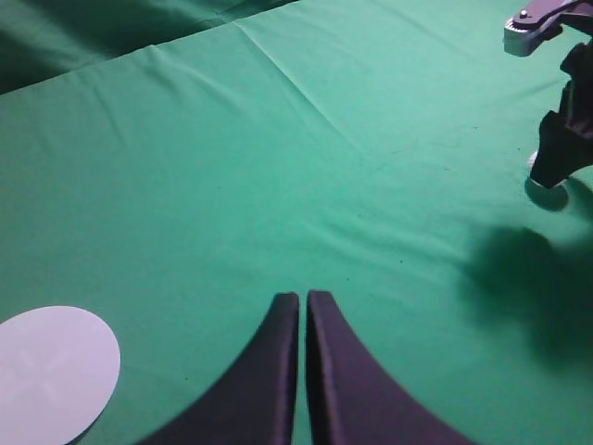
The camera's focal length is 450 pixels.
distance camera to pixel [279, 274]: 41.5 centimetres.
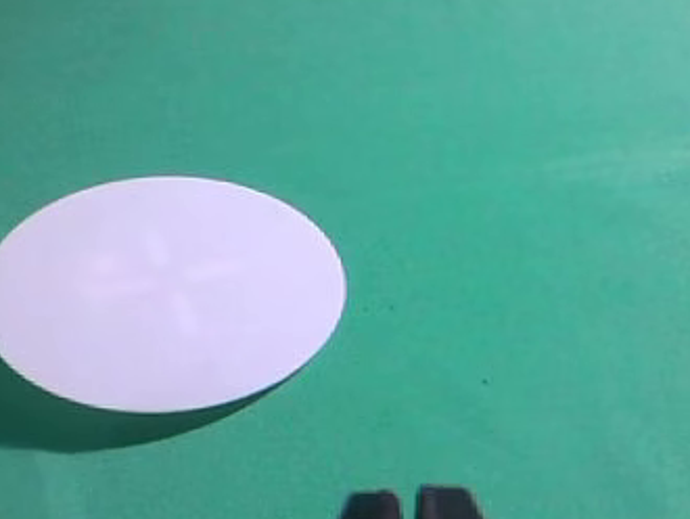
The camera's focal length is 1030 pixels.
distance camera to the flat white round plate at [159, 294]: 34.5 centimetres.
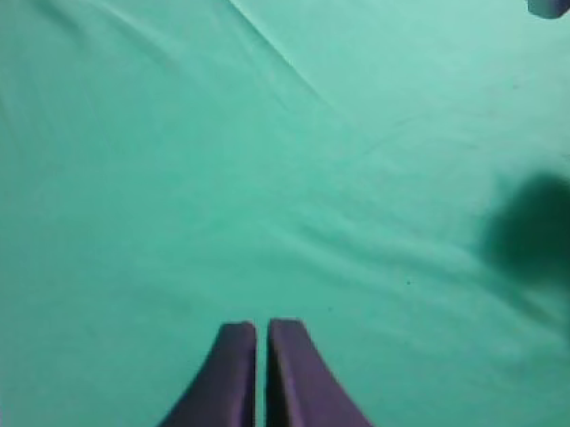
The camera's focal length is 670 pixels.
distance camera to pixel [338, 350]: 39.7 centimetres.
